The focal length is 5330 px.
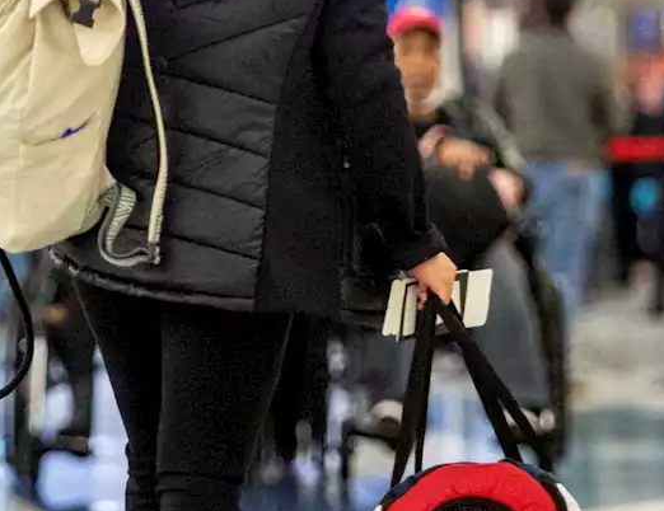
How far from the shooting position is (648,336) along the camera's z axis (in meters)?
29.3

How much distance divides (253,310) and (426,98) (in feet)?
27.0

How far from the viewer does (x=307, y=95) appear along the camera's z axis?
6.82 meters

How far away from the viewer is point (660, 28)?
140 feet

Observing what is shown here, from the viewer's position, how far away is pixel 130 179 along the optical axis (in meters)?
6.74

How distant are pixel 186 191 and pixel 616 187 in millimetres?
30048

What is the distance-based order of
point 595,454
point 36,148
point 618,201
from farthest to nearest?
1. point 618,201
2. point 595,454
3. point 36,148

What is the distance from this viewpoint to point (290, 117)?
678 cm

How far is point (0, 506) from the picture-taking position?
1365 cm

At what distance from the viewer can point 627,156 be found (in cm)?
2444

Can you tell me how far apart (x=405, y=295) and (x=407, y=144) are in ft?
0.96

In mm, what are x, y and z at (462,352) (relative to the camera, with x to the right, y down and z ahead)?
(167, 124, 6819)

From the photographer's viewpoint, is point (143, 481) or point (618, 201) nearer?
point (143, 481)

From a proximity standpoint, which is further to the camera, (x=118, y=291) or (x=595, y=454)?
(x=595, y=454)

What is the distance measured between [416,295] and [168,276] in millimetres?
489

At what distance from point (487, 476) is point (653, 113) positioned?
94.9 ft

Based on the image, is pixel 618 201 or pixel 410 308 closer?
pixel 410 308

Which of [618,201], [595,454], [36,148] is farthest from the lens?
[618,201]

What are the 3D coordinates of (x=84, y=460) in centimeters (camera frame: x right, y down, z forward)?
(-74, 61, 1593)

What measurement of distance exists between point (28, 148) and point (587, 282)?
30.5 meters

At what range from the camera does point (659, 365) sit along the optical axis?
2443 cm

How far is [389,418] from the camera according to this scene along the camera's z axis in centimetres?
1374

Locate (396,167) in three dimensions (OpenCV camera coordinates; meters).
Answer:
(0.08, -0.11, 6.82)
